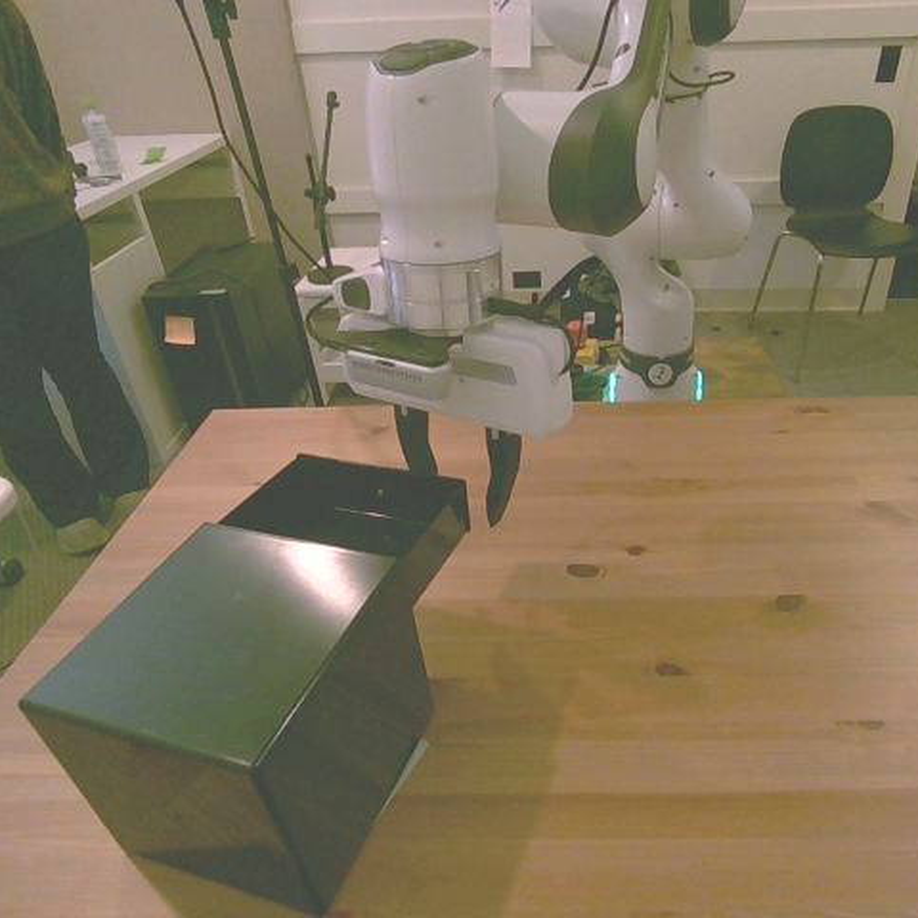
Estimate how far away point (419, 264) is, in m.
0.503
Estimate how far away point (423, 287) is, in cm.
50.3
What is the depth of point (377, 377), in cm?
59.6
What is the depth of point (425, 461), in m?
0.637
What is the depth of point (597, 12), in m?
0.617
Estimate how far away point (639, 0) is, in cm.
59.0
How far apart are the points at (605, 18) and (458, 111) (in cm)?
23.7
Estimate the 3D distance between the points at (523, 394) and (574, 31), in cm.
34.9
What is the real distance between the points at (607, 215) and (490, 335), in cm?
11.7
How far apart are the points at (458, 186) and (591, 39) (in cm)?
26.7
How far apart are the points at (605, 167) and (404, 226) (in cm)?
13.9
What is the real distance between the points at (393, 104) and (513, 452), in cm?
25.1
